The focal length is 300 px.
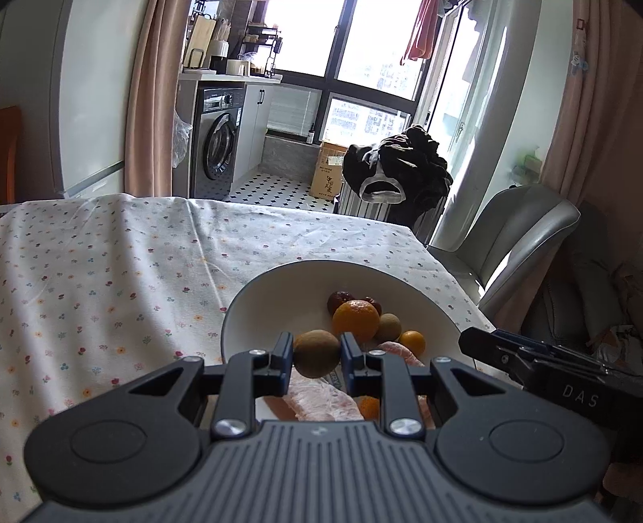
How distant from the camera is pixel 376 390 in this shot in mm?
97

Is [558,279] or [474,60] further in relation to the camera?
[474,60]

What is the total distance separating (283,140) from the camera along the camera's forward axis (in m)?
2.525

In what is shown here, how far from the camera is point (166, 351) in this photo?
7.89 inches

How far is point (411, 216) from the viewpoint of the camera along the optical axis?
1.132 meters

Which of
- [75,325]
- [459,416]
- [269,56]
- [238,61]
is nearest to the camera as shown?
[459,416]

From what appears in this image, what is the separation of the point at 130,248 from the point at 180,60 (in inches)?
41.08

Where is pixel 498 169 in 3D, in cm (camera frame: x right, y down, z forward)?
(74.9, -41.1, 102.6)

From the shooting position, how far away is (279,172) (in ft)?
8.788

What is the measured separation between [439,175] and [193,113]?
1.195 meters

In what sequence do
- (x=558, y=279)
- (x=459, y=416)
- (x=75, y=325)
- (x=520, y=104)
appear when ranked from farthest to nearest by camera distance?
(x=558, y=279)
(x=520, y=104)
(x=75, y=325)
(x=459, y=416)

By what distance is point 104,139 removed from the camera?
2.493ft

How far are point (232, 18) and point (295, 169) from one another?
5.299 feet

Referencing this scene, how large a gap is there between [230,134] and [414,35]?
144.4 centimetres

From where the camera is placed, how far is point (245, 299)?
22.9 cm

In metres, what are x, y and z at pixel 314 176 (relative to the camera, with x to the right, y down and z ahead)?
(-0.027, -0.756, 2.374)

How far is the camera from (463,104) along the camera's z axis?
4.033ft

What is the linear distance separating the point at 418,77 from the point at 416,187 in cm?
173.4

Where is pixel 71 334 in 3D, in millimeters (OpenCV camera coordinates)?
(-211, 56, 186)

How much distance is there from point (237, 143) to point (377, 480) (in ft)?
7.161

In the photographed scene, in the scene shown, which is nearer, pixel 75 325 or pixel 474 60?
pixel 75 325

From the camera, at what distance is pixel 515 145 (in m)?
0.957

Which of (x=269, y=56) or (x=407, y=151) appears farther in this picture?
(x=269, y=56)
